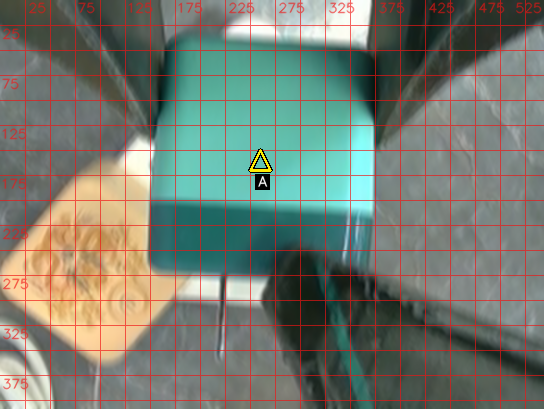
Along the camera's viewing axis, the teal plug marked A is 0.128m out.
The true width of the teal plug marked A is 0.040m.
